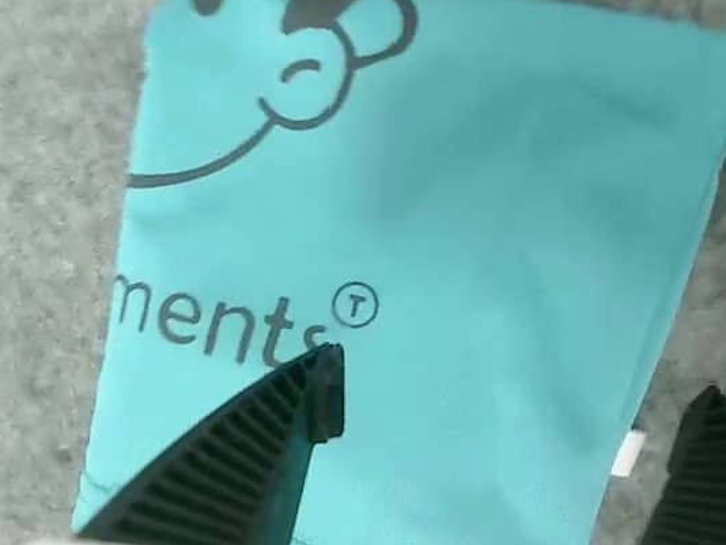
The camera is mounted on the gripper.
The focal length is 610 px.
Please compare point (559, 408) and point (44, 280) and say which is nearer to the camera.
[a] point (44, 280)
[b] point (559, 408)
Answer: b
Can you tell how far the folded teal shirt at (481, 197) is from the camera?
[a] 163 mm
[b] 93 mm
Answer: a
What's the depth of point (329, 522) in this frame?
[a] 99 mm
[b] 174 mm
Answer: b
How far from the camera would you say point (490, 449) is?
[a] 172 mm
[b] 306 mm
[c] 544 mm
Answer: a
Find the distance between point (189, 38) and the camera.
[a] 1239 mm
[b] 175 mm
[c] 646 mm
[d] 337 mm
Answer: b
how far is point (329, 522) from the folded teal shirt at (481, 197) in real life
[a] 100 mm
[b] 184 mm
Answer: a
